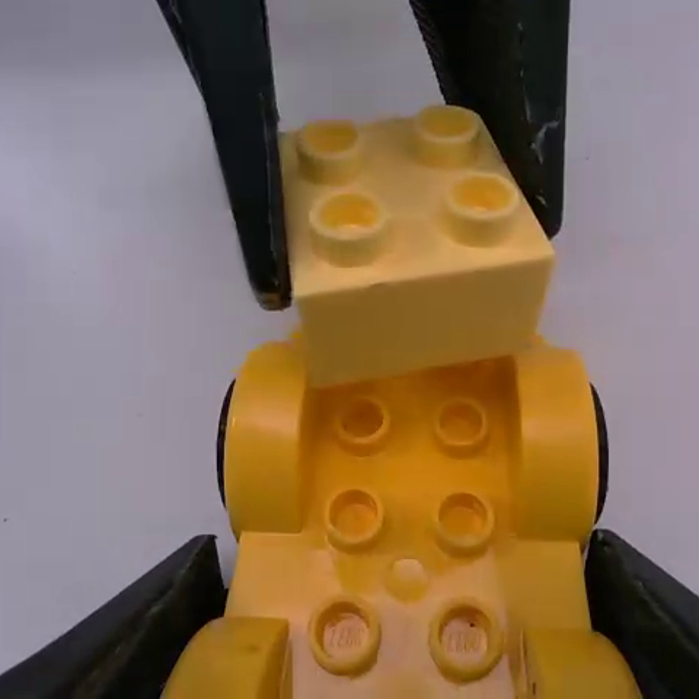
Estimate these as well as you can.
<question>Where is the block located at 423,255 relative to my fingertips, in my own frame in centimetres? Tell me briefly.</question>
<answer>Looks like 0 centimetres right, 5 centimetres up and 0 centimetres back.</answer>
